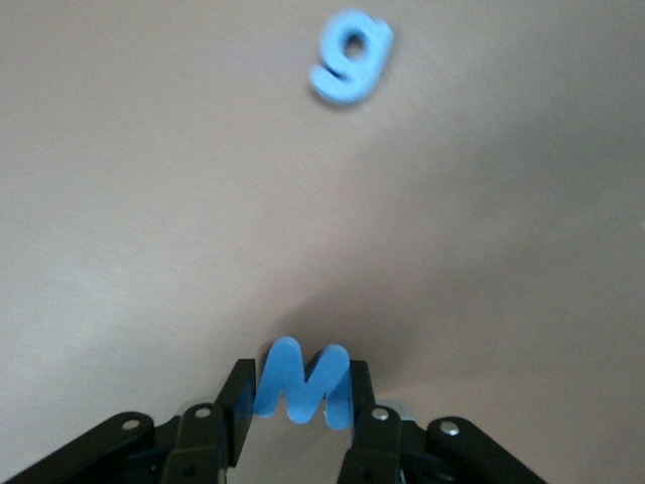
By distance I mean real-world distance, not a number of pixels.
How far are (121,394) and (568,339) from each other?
0.190 meters

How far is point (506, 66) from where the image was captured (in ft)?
0.501

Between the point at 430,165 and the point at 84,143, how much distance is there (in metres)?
0.142

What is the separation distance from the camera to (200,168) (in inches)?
6.24

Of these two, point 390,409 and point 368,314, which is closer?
point 390,409

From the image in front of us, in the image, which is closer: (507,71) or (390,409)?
(390,409)

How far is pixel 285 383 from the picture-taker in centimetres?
14.2

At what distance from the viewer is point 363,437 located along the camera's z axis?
10.4cm

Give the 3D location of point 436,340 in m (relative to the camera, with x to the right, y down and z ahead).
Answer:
(0.046, 0.039, 0.161)

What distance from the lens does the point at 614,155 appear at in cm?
15.4

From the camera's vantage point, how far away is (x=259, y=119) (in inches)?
6.15

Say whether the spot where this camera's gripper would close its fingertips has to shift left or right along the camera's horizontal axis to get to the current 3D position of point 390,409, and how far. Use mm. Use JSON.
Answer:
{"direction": "right", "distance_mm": 30}

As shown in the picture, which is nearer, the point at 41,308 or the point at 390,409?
the point at 390,409

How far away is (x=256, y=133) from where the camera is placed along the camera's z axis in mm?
157

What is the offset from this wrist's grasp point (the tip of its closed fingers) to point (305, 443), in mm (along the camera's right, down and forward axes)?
(2, 22, 2)

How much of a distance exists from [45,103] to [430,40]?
0.517 feet

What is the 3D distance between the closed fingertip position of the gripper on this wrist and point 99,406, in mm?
88

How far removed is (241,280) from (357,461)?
9.1cm

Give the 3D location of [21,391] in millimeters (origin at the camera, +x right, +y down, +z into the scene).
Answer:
(-131, 63, 167)

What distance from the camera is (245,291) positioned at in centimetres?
16.2

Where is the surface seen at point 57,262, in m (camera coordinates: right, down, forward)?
(-0.113, 0.007, 0.163)

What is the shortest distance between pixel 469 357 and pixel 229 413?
98mm

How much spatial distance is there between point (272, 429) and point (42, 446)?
101 millimetres

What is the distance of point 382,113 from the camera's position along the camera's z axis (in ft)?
0.509

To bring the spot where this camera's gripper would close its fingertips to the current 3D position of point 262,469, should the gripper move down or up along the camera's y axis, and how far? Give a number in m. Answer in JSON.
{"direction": "down", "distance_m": 0.034}
